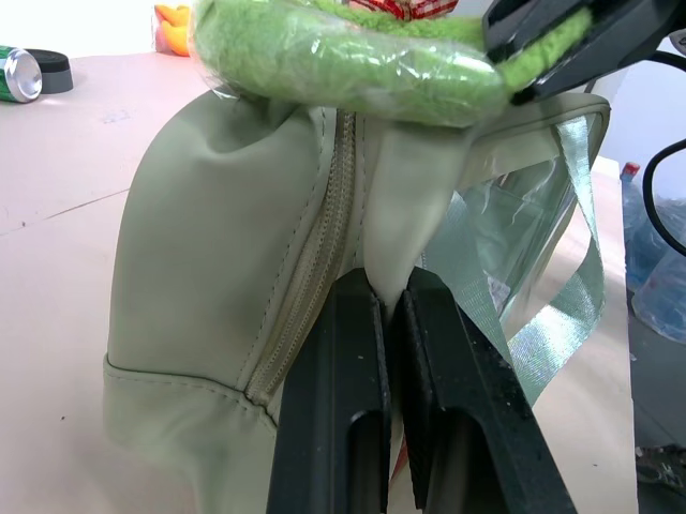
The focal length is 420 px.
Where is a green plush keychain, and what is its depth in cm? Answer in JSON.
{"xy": [343, 55], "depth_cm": 6.5}
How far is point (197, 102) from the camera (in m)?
0.11
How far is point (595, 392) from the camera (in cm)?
23.5
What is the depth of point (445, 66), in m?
0.06
